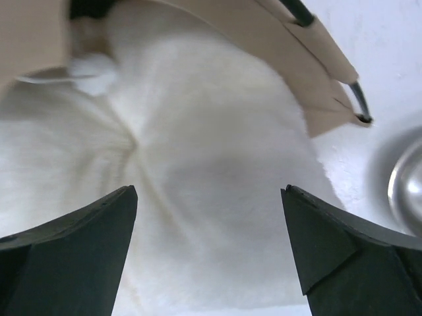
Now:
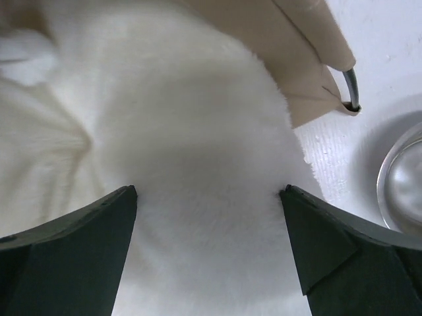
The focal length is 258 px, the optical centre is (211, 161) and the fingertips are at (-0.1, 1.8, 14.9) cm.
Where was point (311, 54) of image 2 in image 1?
[322, 71]
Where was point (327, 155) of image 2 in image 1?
[343, 163]
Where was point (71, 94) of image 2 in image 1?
[125, 103]
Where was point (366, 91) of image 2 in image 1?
[379, 105]
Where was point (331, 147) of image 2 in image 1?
[347, 156]
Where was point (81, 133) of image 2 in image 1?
[129, 136]
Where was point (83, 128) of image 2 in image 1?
[131, 133]
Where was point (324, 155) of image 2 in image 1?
[341, 164]
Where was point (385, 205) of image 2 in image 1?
[398, 211]
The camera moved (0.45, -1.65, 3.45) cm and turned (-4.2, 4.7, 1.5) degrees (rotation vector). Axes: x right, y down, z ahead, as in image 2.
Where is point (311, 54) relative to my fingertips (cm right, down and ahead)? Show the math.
Same point in image 1: (322, 71)
Lens distortion: small
Corrected for the turn = (322, 71) rotated by (4.2, -4.7, -1.5) degrees = (298, 50)
Shift in x = 298 − 311 = -13 px
Pixels from centre = 298 − 211 = 87 px
Depth = (focal length × move right − pixels from centre × move ahead) / shift = (258 × 0.45 − 87 × 3.45) / (-13) = (116.1 − 300.15) / (-13) = -184.05 / (-13) = 14.2 cm
Right of the camera = (x − centre x) × depth / focal length = (311 − 211) × 14.2 / 258 = 5.5 cm
Down from the camera = (y − centre y) × depth / focal length = (54 − 161) × 14.2 / 258 = -5.9 cm
Offset = (right, down, depth) − fingertips = (5.5, -5.9, 14.2) − (-0.1, 1.8, 14.9) = (5.6, -7.7, -0.7) cm
Would closing now pinch that exact spot? no
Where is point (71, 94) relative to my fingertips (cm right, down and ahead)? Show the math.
Same point in image 1: (125, 103)
Lens distortion: small
Corrected for the turn = (125, 103) rotated by (4.2, -4.7, -1.5) degrees = (97, 83)
Shift in x = 97 − 71 = 26 px
Pixels from centre = 97 − 211 = -114 px
Depth = (focal length × move right − pixels from centre × move ahead) / shift = (258 × 0.45 − (-114) × 3.45) / 26 = (116.1 − (-393.3)) / 26 = 509.4 / 26 = 19.6 cm
Right of the camera ≈ -10.8 cm
Down from the camera ≈ -5.2 cm
Offset = (right, down, depth) − fingertips = (-10.8, -5.2, 19.6) − (-0.1, 1.8, 14.9) = (-10.7, -7.0, 4.7) cm
Would closing now pinch that exact spot? no
